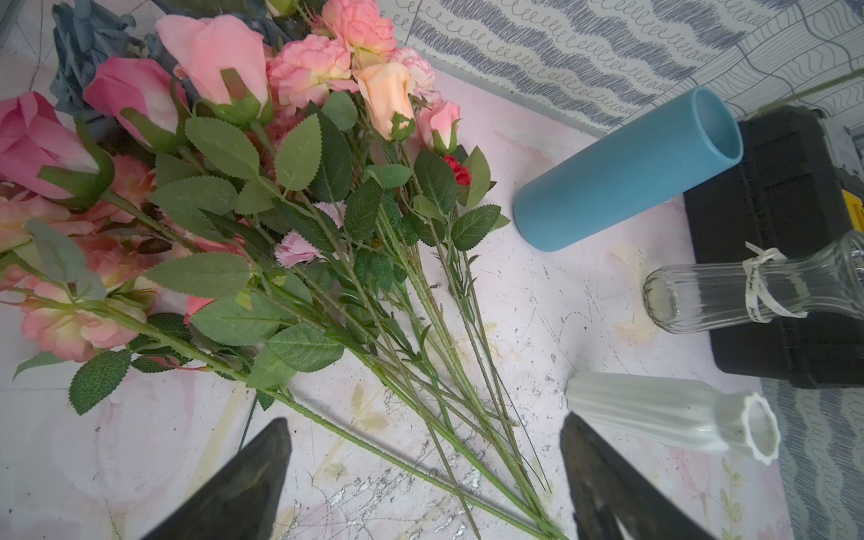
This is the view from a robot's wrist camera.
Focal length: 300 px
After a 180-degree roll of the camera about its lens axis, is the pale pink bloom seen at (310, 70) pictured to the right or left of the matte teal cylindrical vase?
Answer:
right
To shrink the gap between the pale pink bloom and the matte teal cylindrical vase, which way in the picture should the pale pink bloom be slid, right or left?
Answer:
right
